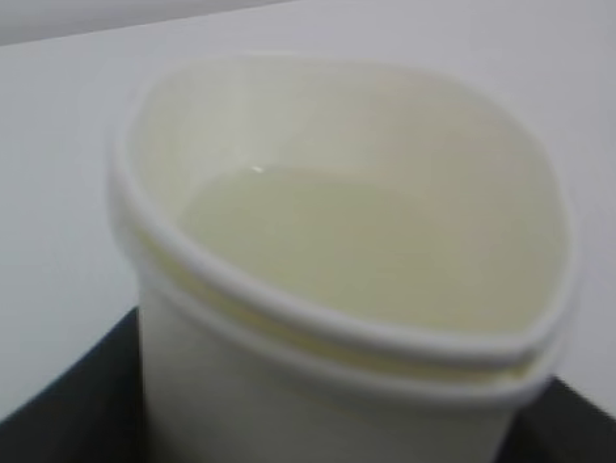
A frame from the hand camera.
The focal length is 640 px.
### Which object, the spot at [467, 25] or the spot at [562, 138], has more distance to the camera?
the spot at [467, 25]

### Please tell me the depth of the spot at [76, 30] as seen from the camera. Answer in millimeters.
390 millimetres

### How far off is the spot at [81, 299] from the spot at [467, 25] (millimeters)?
325 millimetres

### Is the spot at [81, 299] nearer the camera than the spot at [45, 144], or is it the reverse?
the spot at [81, 299]

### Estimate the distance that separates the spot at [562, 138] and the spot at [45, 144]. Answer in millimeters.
250 millimetres

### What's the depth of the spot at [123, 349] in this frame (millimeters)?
96 millimetres

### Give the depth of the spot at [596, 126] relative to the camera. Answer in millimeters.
342 millimetres

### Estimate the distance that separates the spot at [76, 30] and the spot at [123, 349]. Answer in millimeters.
346 millimetres

